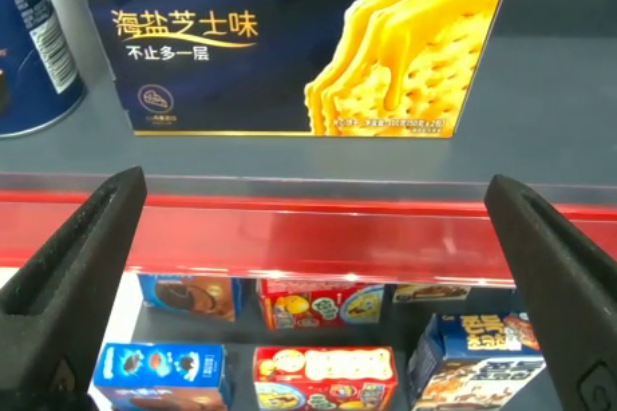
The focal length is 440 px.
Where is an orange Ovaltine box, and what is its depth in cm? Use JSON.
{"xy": [303, 304], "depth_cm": 52.3}
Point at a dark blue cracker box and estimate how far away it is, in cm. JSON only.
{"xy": [154, 378], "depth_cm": 45.6}
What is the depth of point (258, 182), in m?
0.196
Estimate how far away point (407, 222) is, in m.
0.191
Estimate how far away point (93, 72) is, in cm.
24.9
